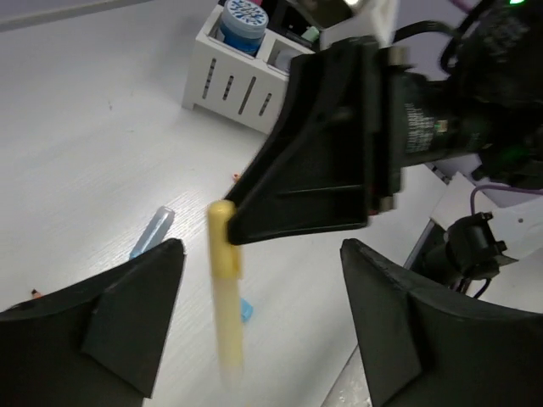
Operator: How far is the organizer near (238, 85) beyond where the jaws currently end, along the gripper axis?
Robot: 0.372 meters
Operator: Operator check: the organizer left or right of TCP?
Robot: left
